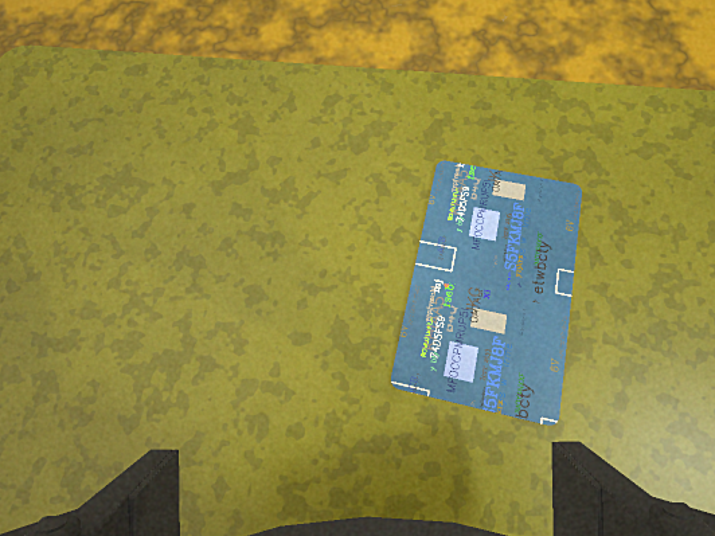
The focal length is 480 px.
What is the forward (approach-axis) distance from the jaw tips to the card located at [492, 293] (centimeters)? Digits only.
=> 5.0
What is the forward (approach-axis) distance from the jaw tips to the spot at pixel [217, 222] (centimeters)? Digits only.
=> 6.7
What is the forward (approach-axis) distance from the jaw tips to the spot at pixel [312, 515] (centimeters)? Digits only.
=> 3.2
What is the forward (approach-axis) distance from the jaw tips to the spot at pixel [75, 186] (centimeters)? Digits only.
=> 7.6
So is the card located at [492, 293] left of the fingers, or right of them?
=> right
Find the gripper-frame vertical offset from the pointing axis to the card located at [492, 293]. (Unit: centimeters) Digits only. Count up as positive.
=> 4.3
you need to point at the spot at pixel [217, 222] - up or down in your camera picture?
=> up
